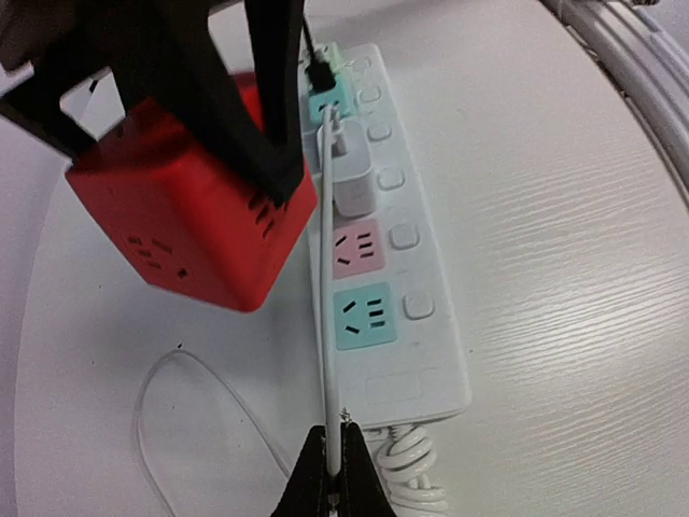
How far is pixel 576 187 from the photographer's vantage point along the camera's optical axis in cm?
21.8

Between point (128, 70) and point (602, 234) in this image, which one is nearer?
point (128, 70)

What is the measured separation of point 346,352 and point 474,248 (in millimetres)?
107

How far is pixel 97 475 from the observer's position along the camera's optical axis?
0.243 meters

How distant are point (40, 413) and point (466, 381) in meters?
0.432

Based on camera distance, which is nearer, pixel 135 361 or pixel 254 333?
pixel 254 333

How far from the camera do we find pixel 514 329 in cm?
19.9

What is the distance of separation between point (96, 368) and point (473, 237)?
1.132 feet

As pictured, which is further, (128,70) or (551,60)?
(551,60)

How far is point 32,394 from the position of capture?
0.307 metres

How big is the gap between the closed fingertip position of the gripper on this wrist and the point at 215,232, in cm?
6.6

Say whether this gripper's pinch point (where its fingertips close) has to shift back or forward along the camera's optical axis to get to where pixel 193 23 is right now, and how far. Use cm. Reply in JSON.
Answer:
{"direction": "back", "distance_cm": 3.4}

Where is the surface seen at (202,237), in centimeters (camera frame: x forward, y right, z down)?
(9.4, -3.5, -0.4)

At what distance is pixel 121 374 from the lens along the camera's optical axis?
0.275 m

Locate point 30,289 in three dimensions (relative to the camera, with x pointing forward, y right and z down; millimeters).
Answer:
(380, -413, 51)

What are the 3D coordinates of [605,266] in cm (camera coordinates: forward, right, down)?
(19.2, 17.5, 0.9)

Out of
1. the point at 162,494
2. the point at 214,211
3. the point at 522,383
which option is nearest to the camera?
the point at 214,211

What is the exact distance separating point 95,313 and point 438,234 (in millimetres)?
330

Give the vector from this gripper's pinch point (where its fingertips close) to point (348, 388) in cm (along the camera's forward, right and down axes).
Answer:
(9.4, 0.8, 2.0)

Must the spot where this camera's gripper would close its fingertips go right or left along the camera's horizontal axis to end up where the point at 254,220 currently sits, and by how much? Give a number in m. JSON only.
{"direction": "left", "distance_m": 0.024}

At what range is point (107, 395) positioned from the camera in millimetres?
272

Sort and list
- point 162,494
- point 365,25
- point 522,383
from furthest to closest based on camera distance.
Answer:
1. point 365,25
2. point 162,494
3. point 522,383

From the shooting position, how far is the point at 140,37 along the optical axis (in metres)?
0.056

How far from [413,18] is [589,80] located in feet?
0.645

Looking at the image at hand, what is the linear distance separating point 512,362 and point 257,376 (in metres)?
0.165

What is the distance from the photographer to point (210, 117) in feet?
0.248

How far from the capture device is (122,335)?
0.292m
